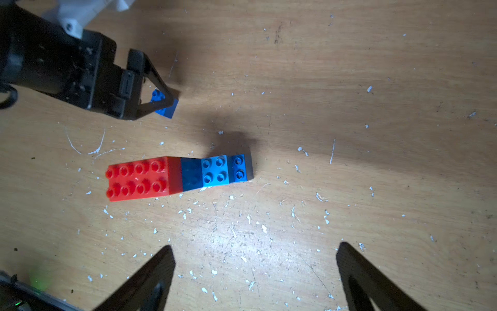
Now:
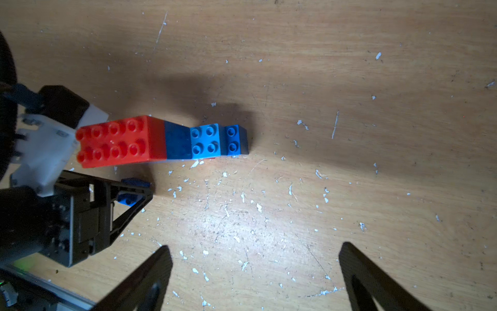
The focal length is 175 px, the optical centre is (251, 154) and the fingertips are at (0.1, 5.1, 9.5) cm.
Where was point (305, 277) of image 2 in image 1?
[309, 296]
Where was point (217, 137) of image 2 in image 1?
[225, 167]
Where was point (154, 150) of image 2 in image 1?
[173, 186]
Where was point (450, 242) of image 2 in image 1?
[445, 262]
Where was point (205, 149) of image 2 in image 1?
[215, 178]
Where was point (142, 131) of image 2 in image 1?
[163, 170]
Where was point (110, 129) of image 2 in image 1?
[135, 168]
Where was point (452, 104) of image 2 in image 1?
[439, 132]
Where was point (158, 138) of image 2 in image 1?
[176, 175]
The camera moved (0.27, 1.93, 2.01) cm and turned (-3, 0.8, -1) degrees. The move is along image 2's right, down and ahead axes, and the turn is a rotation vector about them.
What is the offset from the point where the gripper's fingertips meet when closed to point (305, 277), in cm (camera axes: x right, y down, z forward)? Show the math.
Same point in image 1: (309, 296)
Lens distortion: small
With the camera's turn undone = (309, 296) rotated by (3, -0.8, 1) degrees = (302, 282)
Shift in y = 282 − 277 = 5 px, too small to triangulate
Depth by eye ≈ 21.2 cm
Right of the camera ≈ 6.6 cm
Down from the camera ≈ 14.0 cm
From the fingertips = (right, down, depth) − fingertips = (6.6, 14.0, 21.2) − (0.1, 5.1, 9.5) = (6.5, 8.9, 11.7) cm
Between the fingers? no
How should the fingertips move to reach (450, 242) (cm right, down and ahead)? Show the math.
Same point in image 1: (445, 262)
Lens distortion: small
With the camera's turn undone = (445, 262) rotated by (3, -0.8, 1) degrees = (432, 251)
Shift in x = 432 − 450 = -18 px
Pixels from centre = 432 − 251 = 181 px
Depth = (focal length × move right − pixels from centre × move ahead) / shift = (175 × 0.27 − 181 × 2.01) / (-18) = (47.25 − 363.81) / (-18) = -316.56 / (-18) = 17.6 cm
Right of the camera ≈ 20.1 cm
Down from the camera ≈ 8.4 cm
From the fingertips = (right, down, depth) − fingertips = (20.1, 8.4, 17.6) − (0.1, 5.1, 9.5) = (20.0, 3.3, 8.1) cm
Between the fingers? no
